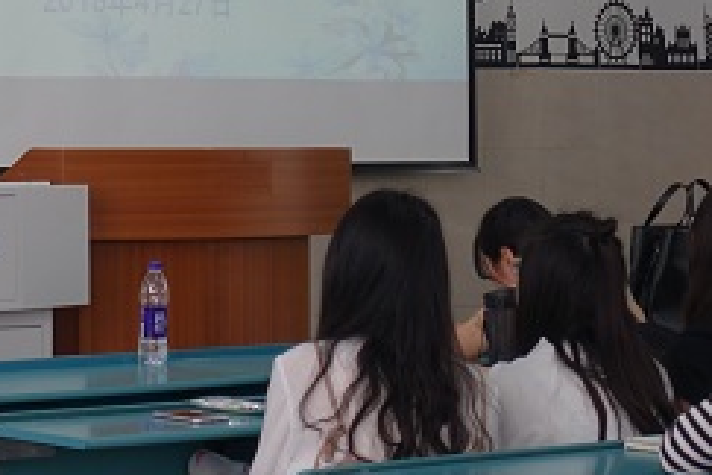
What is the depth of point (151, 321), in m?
6.05
